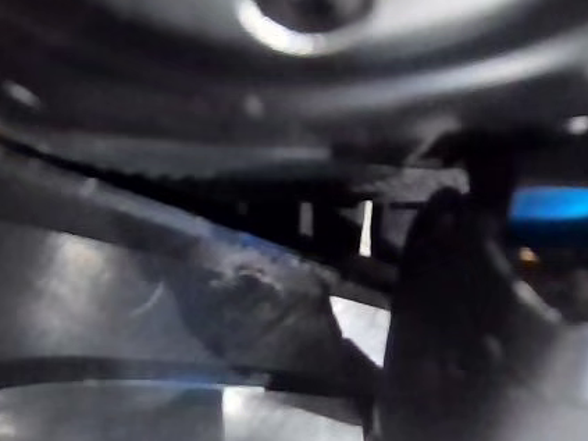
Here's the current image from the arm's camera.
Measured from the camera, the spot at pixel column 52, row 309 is 7.1 centimetres away.
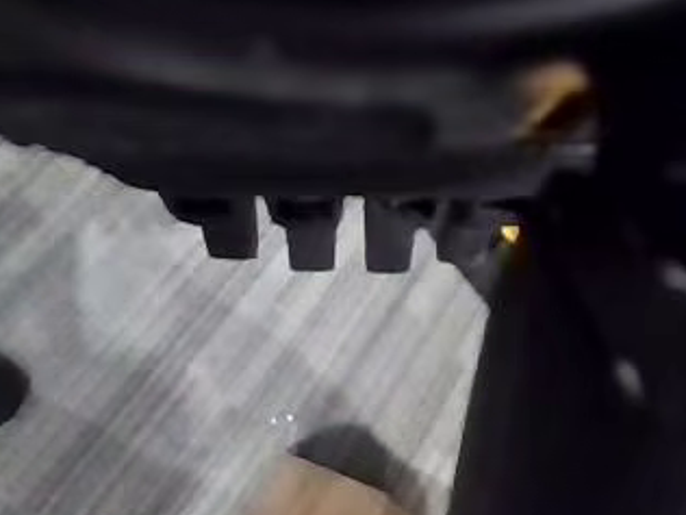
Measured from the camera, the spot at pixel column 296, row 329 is 69.4 centimetres away.
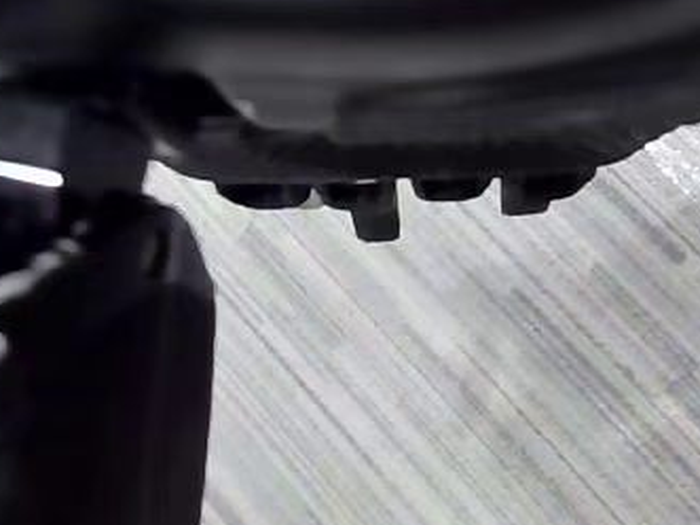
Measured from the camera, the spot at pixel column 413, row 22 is 5.1 centimetres away.
